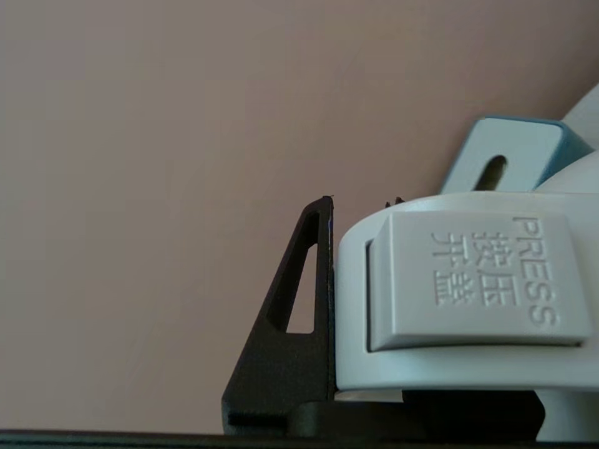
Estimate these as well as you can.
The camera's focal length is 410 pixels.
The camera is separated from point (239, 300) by 448 mm.
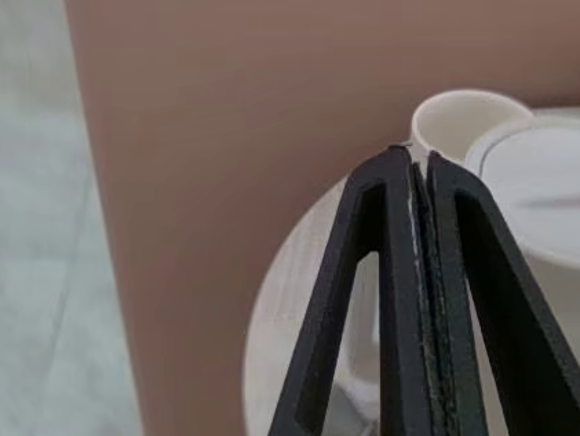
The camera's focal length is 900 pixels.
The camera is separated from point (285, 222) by 916 mm.
